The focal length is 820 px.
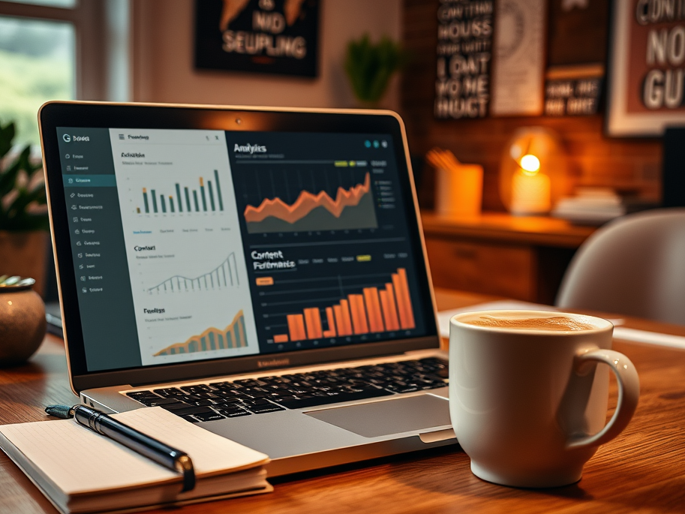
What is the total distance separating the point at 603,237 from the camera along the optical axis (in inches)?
60.1

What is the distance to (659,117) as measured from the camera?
281 centimetres

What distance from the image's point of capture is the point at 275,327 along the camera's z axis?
781mm

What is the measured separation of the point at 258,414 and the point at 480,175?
9.35 feet

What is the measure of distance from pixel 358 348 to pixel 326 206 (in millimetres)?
149

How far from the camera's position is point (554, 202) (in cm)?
312

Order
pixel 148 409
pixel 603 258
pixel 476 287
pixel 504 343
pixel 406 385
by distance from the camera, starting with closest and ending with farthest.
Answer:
pixel 504 343
pixel 148 409
pixel 406 385
pixel 603 258
pixel 476 287

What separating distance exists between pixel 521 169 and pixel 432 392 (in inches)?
98.2

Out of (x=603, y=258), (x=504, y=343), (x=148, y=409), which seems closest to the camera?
(x=504, y=343)

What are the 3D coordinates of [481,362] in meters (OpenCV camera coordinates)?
(0.09, 0.07, 0.51)

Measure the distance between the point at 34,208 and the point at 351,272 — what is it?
1604 mm

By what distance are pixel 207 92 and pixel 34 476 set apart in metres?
2.95

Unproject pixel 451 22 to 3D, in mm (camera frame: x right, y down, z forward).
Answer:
(468, -1007, 3547)

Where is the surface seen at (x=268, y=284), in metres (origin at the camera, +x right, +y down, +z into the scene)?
(-0.07, 0.03, 0.79)

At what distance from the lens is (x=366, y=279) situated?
0.84 metres

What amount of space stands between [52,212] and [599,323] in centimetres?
45

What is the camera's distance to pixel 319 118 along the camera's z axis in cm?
87

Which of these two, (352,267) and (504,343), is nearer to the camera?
(504,343)

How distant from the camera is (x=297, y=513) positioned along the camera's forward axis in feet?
1.61

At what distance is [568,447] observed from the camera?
1.67ft

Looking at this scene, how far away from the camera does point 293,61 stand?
3.49m

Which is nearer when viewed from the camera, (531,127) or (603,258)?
(603,258)

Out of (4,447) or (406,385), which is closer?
(4,447)
